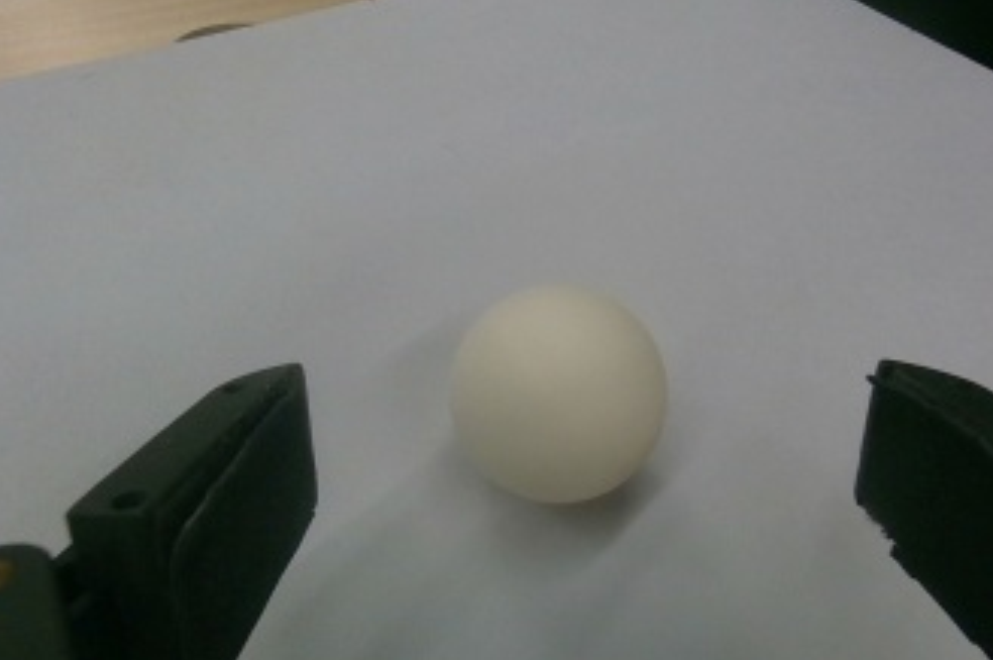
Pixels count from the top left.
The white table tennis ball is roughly 3.7 cm across.
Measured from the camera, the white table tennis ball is 10.6 cm away.
